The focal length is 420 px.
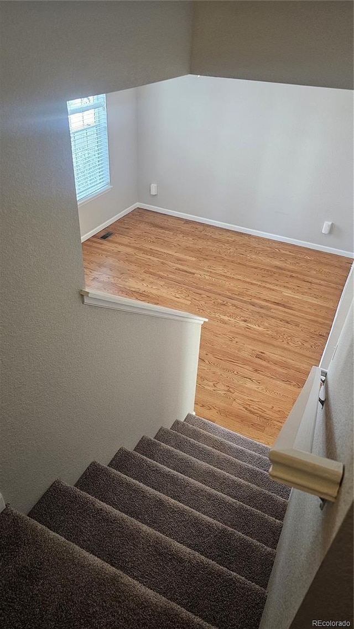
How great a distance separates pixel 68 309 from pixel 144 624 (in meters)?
1.01

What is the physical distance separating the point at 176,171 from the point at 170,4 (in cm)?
415

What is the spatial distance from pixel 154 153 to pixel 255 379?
3.73 m

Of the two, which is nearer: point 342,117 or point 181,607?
point 181,607

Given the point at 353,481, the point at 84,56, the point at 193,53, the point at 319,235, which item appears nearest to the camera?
the point at 353,481

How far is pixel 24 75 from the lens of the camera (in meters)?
1.07

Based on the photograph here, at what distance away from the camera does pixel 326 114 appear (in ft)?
15.7

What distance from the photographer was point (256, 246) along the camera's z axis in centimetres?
565

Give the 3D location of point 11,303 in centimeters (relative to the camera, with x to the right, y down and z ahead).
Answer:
(-49, -3, 125)

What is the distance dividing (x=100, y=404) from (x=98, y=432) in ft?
0.48

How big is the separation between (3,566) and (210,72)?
2.33m

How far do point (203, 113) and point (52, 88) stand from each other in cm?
468

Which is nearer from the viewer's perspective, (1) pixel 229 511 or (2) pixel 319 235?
(1) pixel 229 511

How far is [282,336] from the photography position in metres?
4.23

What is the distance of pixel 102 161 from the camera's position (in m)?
5.32

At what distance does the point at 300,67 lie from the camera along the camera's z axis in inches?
77.1

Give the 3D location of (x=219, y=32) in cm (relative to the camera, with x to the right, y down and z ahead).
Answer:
(21, -139, 207)

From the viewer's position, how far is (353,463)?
27.9 inches

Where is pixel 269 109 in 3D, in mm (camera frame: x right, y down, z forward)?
(1106, -2447, 5039)

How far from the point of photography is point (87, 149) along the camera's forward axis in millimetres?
4895

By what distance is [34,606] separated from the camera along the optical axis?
1.18 metres

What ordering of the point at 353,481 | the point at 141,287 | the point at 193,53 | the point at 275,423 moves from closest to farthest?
the point at 353,481, the point at 193,53, the point at 275,423, the point at 141,287

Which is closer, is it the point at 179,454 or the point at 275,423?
the point at 179,454
